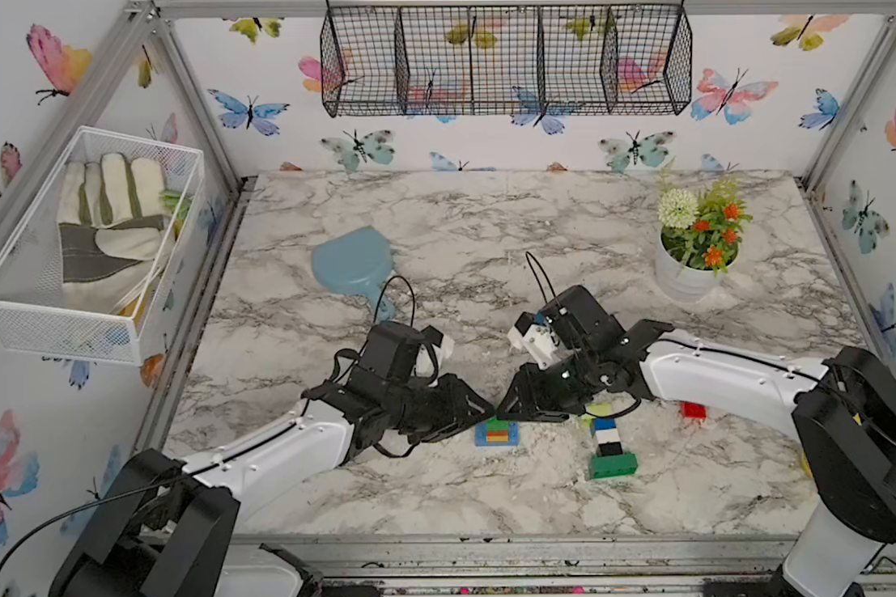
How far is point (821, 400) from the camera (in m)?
0.48
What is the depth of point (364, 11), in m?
0.94
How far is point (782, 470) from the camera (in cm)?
87.3
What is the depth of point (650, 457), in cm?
88.6
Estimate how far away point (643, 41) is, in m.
0.98
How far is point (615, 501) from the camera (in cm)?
84.8
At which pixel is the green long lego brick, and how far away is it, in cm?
(603, 465), 85.8 cm
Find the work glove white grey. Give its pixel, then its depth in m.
(111, 217), 0.785 m
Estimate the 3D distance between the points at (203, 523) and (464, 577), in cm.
47.3
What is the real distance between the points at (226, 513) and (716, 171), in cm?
109.6
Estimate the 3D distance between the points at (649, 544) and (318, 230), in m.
0.77
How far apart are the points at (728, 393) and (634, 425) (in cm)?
38.2
